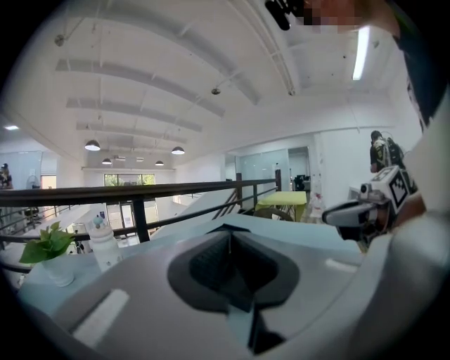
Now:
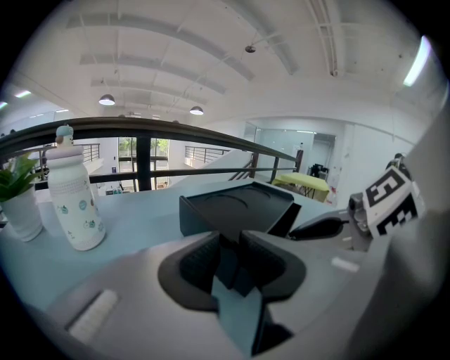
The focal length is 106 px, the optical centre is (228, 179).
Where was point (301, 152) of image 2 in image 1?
[278, 171]
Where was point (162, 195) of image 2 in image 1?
[160, 244]
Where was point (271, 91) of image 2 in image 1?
[241, 123]
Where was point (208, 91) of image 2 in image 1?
[186, 130]
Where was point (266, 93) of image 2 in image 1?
[237, 126]
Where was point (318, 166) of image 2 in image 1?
[300, 177]
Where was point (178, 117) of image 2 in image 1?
[161, 156]
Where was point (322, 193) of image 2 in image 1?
[302, 206]
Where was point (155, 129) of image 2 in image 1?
[146, 192]
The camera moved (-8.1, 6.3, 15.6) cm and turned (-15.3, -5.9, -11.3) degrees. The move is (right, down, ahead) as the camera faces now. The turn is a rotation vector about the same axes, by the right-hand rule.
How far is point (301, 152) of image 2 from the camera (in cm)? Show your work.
Match in image 1: (278, 171)
Lens distortion: too large to triangulate
Depth by eye: about 242.0 cm
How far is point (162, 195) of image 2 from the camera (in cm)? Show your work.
Match in image 1: (160, 244)
Lens distortion: too large to triangulate
Depth by eye: about 35.2 cm
